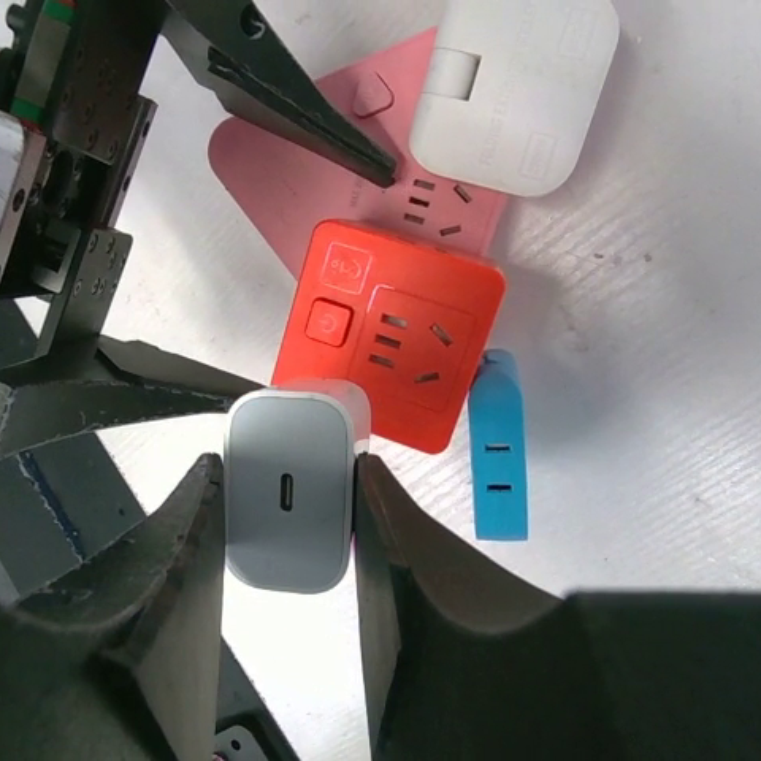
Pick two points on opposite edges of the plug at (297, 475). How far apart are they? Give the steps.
Real size ≈ 4.5 cm
Edge pixels: (297, 386), (297, 593)
Size in pixels = 593 − 386 = 207 px
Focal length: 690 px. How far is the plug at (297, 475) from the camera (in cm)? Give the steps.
Depth = focal length × real size ÷ size in pixels = 690 × 4.5 ÷ 207 = 15.0 cm
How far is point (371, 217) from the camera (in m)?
0.257
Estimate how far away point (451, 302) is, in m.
0.199
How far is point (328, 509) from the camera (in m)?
0.146
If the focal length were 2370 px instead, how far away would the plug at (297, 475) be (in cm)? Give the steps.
Depth = focal length × real size ÷ size in pixels = 2370 × 4.5 ÷ 207 = 51.5 cm
